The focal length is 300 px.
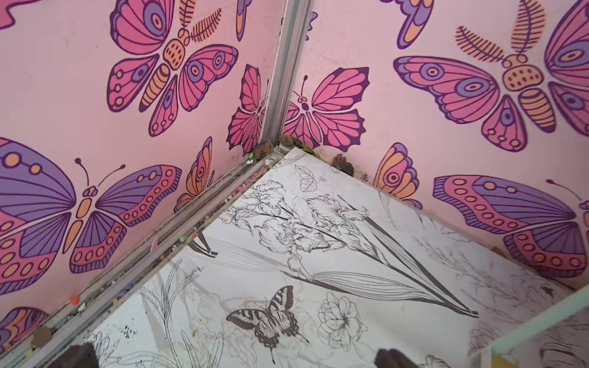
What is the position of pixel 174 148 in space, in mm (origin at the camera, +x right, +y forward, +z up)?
(-166, 383, 45)

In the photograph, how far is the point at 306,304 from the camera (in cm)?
36.0

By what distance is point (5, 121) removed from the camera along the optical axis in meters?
0.188

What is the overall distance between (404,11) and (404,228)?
0.944 feet

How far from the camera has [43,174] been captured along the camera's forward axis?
0.750 ft

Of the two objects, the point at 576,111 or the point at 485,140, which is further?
the point at 485,140

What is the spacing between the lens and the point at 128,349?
0.265m

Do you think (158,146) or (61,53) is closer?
(61,53)

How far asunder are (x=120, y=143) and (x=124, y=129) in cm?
1.5

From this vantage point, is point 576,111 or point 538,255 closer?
point 576,111

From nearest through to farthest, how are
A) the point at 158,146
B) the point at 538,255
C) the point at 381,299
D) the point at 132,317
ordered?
the point at 132,317, the point at 158,146, the point at 381,299, the point at 538,255

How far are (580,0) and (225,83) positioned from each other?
396 mm

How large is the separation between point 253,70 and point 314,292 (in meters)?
0.329

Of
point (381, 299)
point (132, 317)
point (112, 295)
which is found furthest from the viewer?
point (381, 299)

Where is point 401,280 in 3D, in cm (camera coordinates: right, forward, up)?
(13.5, 42.3, -12.1)

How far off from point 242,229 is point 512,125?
37.9 centimetres

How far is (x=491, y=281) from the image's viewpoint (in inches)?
17.99

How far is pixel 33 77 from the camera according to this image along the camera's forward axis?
0.638ft

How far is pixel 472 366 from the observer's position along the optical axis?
1.160 ft

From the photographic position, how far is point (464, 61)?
44.8 centimetres

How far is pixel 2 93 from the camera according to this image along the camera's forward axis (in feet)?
0.588

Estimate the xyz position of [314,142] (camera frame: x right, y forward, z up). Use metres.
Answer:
(0.031, 0.610, 0.076)

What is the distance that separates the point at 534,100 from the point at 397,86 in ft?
0.513
